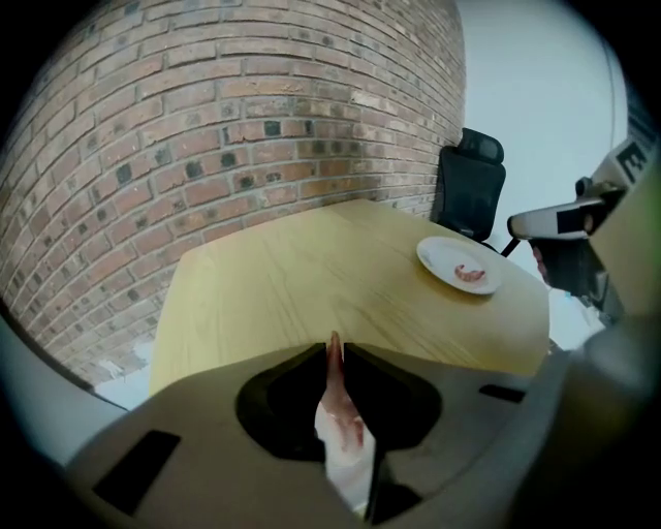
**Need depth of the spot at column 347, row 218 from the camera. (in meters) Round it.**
~0.40 meters

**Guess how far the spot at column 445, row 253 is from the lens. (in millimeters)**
~245 millimeters

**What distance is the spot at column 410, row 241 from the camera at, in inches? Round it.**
~12 inches

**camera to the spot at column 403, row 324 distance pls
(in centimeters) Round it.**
~16 centimeters

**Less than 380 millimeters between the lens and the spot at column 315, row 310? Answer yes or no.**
Yes

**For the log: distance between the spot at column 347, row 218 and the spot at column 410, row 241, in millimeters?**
~176 millimeters

